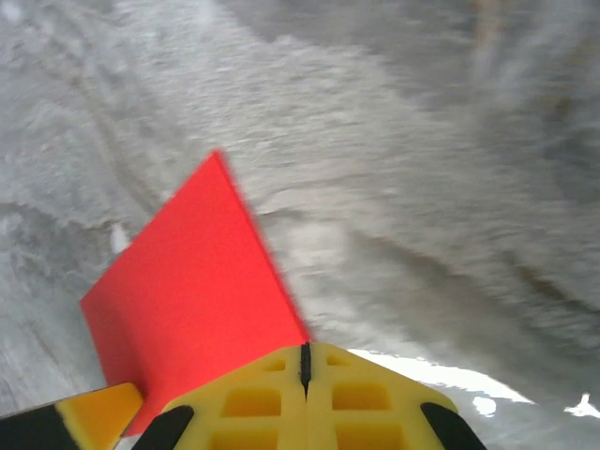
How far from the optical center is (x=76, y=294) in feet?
0.838

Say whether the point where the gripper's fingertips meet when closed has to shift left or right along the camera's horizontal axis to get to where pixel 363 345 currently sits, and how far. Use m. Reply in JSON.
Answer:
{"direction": "right", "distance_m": 0.018}

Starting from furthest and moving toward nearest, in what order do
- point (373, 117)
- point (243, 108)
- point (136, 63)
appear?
point (136, 63)
point (243, 108)
point (373, 117)

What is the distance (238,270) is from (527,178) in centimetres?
10.1

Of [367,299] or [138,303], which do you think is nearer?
[367,299]

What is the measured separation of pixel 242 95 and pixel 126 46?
0.260 feet

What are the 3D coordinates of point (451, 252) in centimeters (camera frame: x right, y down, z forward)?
(3.8, 0.7, 9.3)

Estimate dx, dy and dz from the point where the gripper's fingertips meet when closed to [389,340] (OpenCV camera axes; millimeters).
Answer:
(25, -1, 15)

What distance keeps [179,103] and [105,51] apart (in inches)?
2.53

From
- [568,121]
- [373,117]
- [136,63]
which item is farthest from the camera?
[136,63]

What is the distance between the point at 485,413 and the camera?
3.73 inches

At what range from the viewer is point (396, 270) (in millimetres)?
103

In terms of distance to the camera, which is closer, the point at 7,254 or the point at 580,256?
the point at 580,256

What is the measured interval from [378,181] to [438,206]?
1.8 cm

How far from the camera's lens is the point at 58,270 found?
0.883 ft

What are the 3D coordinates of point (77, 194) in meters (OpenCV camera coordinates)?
(-0.139, -0.019, 0.225)

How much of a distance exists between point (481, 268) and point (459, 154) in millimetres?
28

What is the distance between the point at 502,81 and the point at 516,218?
0.031 metres

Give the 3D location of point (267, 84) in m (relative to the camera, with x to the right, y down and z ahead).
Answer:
(-0.011, -0.046, 0.120)

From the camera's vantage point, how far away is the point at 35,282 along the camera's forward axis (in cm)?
30.9

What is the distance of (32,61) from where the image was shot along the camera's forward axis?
0.764 ft

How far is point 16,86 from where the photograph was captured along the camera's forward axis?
10.09 inches

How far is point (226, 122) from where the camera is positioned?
0.134m

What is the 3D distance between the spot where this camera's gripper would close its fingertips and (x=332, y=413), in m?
0.033

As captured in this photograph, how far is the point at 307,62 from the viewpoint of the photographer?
10.9cm

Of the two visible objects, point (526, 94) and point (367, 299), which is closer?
point (526, 94)

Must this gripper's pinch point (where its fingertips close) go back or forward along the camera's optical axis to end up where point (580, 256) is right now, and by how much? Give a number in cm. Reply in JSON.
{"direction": "back", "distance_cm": 1.7}
